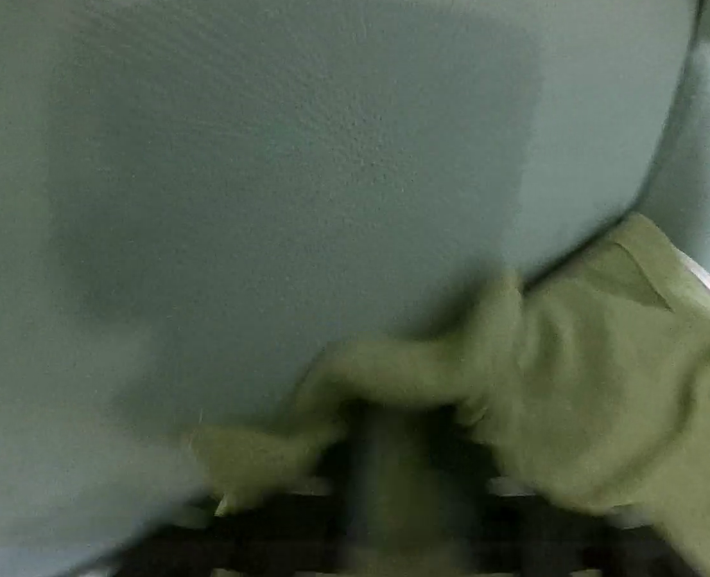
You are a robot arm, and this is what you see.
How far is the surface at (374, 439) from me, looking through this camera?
4.6 inches.
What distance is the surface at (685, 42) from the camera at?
4.6 inches.
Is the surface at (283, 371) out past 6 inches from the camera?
No.
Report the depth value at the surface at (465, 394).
4.6 inches.
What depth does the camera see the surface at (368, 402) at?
4.8 inches.
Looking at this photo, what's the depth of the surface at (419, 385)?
4.6 inches.
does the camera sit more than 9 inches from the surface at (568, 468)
No.
